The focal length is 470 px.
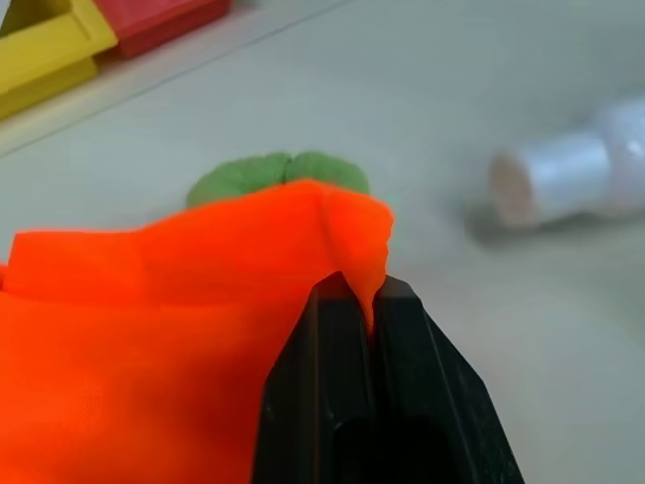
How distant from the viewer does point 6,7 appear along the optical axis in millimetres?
284

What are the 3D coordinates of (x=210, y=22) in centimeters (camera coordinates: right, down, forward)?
(-8.8, -17.3, 36.9)

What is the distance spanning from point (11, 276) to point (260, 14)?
30.1 centimetres

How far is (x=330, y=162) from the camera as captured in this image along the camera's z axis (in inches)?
8.47

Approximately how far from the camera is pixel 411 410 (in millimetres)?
60

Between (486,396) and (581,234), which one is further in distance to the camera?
(581,234)

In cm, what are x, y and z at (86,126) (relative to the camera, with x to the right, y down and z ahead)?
(-14.4, -7.0, 28.2)

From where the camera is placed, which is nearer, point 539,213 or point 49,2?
point 539,213

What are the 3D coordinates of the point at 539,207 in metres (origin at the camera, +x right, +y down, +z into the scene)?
(0.078, -0.012, 0.170)

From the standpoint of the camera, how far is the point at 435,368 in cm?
6.6

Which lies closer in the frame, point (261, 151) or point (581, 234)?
point (581, 234)

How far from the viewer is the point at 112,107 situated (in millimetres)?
295

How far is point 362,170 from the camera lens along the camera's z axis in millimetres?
227

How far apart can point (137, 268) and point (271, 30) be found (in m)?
0.271

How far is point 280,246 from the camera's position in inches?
4.59

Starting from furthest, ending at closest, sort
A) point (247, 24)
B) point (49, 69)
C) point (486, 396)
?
point (247, 24), point (49, 69), point (486, 396)

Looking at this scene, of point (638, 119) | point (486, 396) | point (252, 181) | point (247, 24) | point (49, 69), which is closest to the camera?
point (486, 396)

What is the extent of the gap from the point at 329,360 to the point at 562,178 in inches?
5.35

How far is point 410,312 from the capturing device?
2.88 inches

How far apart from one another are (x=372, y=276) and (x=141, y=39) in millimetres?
316

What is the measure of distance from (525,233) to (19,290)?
0.607 feet

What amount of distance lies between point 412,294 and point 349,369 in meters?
0.018

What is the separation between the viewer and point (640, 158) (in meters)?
0.164
